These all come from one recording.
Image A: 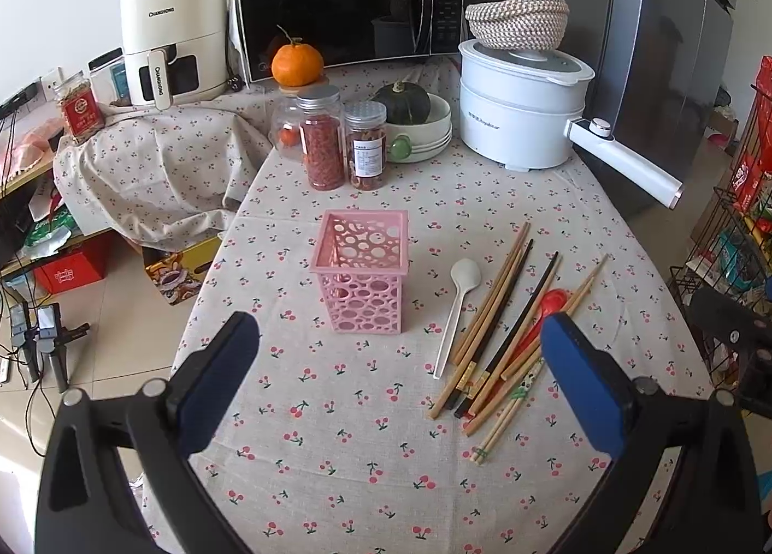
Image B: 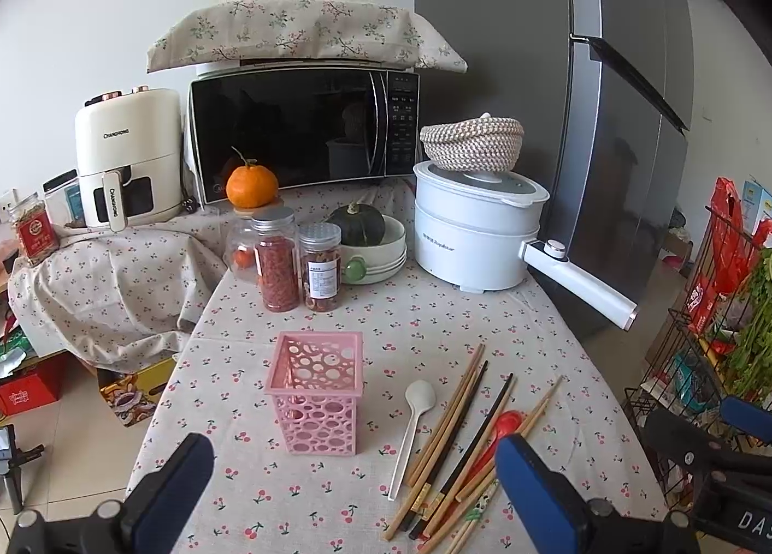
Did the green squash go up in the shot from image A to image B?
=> no
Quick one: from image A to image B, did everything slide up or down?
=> down
